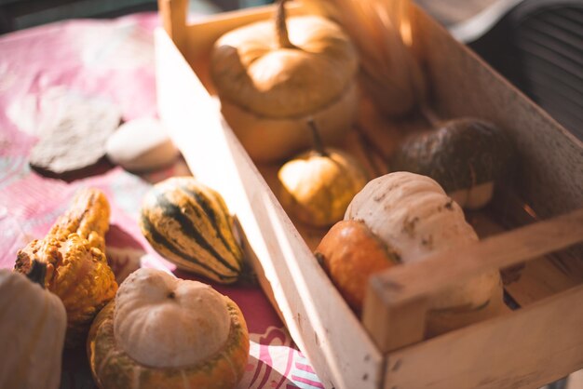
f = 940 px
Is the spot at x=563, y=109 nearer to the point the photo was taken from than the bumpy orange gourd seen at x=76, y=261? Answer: nope
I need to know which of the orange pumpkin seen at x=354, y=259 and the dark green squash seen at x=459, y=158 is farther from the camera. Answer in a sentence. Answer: As for the orange pumpkin seen at x=354, y=259 and the dark green squash seen at x=459, y=158, the farther away is the dark green squash.
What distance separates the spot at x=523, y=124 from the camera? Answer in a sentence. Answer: The distance from the camera to the spot at x=523, y=124 comes out to 1012 mm.
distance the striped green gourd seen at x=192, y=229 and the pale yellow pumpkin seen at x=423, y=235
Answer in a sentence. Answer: The distance separating the striped green gourd seen at x=192, y=229 and the pale yellow pumpkin seen at x=423, y=235 is roughly 258 mm.
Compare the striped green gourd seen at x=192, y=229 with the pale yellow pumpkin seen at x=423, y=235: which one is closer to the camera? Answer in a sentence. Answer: Comparing the striped green gourd seen at x=192, y=229 and the pale yellow pumpkin seen at x=423, y=235, the smaller distance from the camera belongs to the pale yellow pumpkin.
